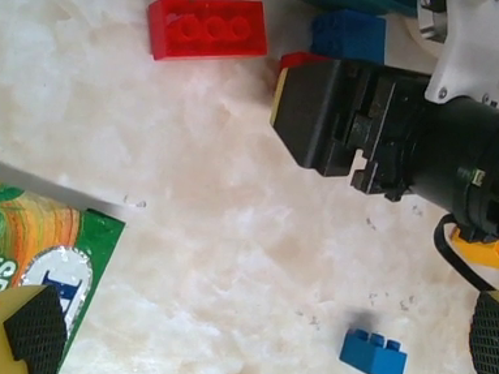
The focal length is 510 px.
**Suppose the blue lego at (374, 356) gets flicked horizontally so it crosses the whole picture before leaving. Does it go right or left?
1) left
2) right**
1)

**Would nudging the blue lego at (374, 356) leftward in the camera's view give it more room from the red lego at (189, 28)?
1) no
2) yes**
1)

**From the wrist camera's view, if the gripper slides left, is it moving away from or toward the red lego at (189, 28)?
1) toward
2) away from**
1)

